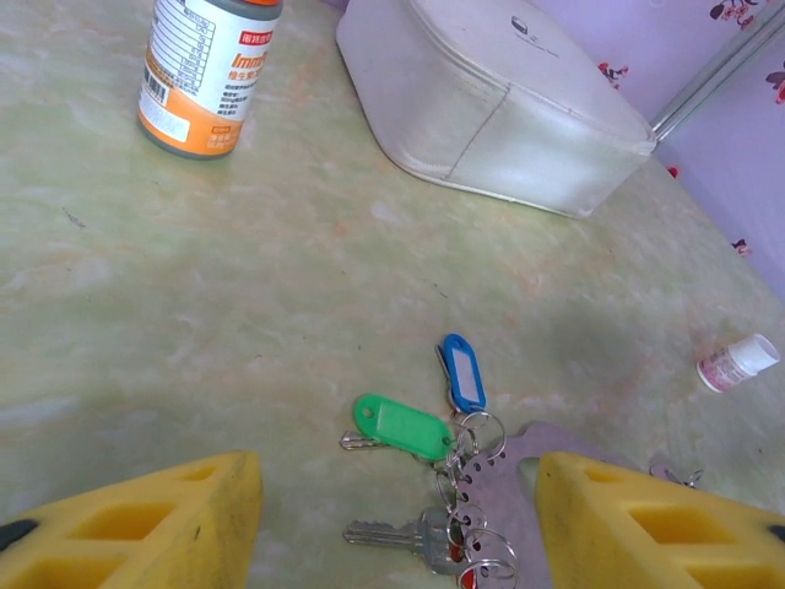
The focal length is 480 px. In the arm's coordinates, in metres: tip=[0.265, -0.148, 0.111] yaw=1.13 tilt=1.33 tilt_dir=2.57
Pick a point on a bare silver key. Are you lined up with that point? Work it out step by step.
Bare silver key: at (423, 536)
Going straight down, the gripper lands at: (254, 569)
Gap right in the picture ~ 0.066 m
Gap up in the picture ~ 0.021 m
Picture right, in the arm's axes = (cos(yaw), sin(yaw)) = (cos(1.13), sin(1.13)) = (0.427, 0.904)
Picture up, in the arm's axes = (-sin(yaw), cos(yaw)) = (-0.904, 0.427)
Move = gap right * picture right + gap up * picture up = 0.066 * (0.427, 0.904) + 0.021 * (-0.904, 0.427) = (0.009, 0.069) m
Target = tip + move = (0.265, -0.148) + (0.009, 0.069) = (0.274, -0.079) m
Distance to move = sqrt(0.009**2 + 0.069**2) = 0.070 m
Lined up (within 0.02 m)? 0.070 >= 0.02, so no
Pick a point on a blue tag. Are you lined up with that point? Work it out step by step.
Blue tag: at (467, 393)
Going straight down, the gripper lands at: (254, 569)
Gap right in the picture ~ 0.089 m
Gap up in the picture ~ 0.093 m
Picture right, in the arm's axes = (cos(yaw), sin(yaw)) = (cos(1.13), sin(1.13)) = (0.427, 0.904)
Picture up, in the arm's axes = (-sin(yaw), cos(yaw)) = (-0.904, 0.427)
Move = gap right * picture right + gap up * picture up = 0.089 * (0.427, 0.904) + 0.093 * (-0.904, 0.427) = (-0.046, 0.120) m
Target = tip + move = (0.265, -0.148) + (-0.046, 0.120) = (0.219, -0.028) m
Distance to move = sqrt((-0.046)**2 + 0.120**2) = 0.129 m
Lined up (within 0.02 m)? 0.129 >= 0.02, so no
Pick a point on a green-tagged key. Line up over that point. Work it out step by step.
Green-tagged key: at (396, 423)
Going straight down, the gripper lands at: (254, 569)
Gap right in the picture ~ 0.048 m
Gap up in the picture ~ 0.062 m
Picture right, in the arm's axes = (cos(yaw), sin(yaw)) = (cos(1.13), sin(1.13)) = (0.427, 0.904)
Picture up, in the arm's axes = (-sin(yaw), cos(yaw)) = (-0.904, 0.427)
Move = gap right * picture right + gap up * picture up = 0.048 * (0.427, 0.904) + 0.062 * (-0.904, 0.427) = (-0.036, 0.070) m
Target = tip + move = (0.265, -0.148) + (-0.036, 0.070) = (0.229, -0.078) m
Distance to move = sqrt((-0.036)**2 + 0.070**2) = 0.079 m
Lined up before moving (within 0.02 m)? 0.079 >= 0.02, so no
